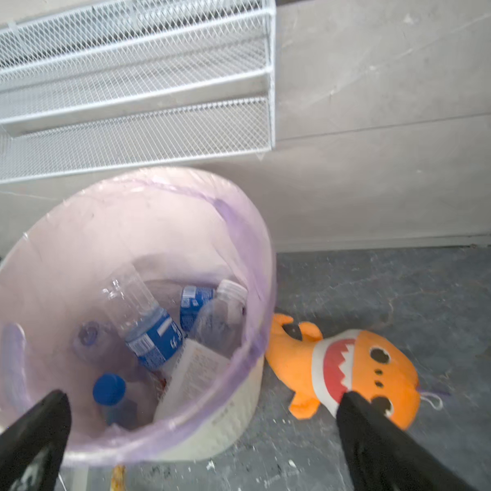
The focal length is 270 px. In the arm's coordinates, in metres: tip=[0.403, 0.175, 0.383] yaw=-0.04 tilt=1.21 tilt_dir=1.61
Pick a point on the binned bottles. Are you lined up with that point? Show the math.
Binned bottles: at (152, 335)
Spot straight below the gripper: (253, 482)
Error right in the picture ≈ -0.101 m
Error up in the picture ≈ 0.125 m
Picture right, in the arm's axes = (cos(yaw), sin(yaw)) = (cos(-0.04), sin(-0.04)) = (0.999, -0.040)
Picture up, in the arm's axes = (-sin(yaw), cos(yaw)) = (0.040, 0.999)
Move = error right × picture right + error up × picture up = -0.101 × (0.999, -0.040) + 0.125 × (0.040, 0.999) = (-0.096, 0.129) m
Target = tip + move = (0.403, 0.175) + (-0.096, 0.129) = (0.307, 0.304) m
Distance to move = √((-0.096)² + 0.129²) = 0.161 m
Lined up (within 0.02 m)? 0.161 ≥ 0.02, so no
